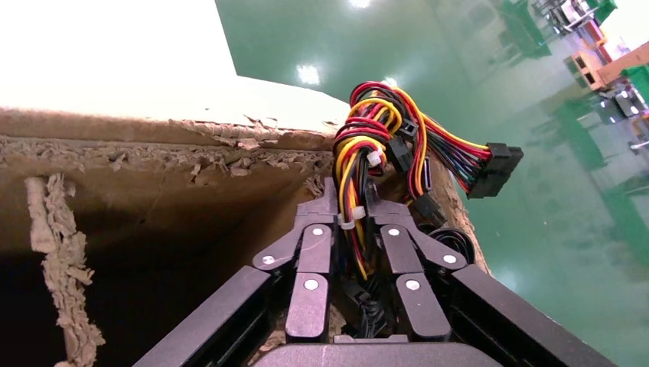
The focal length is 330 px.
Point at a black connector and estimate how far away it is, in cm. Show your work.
Pixel: (494, 175)
Endpoints: (486, 196), (506, 146)
Size in the image = sqrt((506 - 486)^2 + (196 - 146)^2) = 54 px
True size: about 3.0 cm
Depth = focal length * true size / size in the image = 330 * 3.0 / 54 = 18.3 cm
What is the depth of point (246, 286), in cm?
9.1
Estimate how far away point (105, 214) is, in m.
0.159
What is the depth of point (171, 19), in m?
0.448
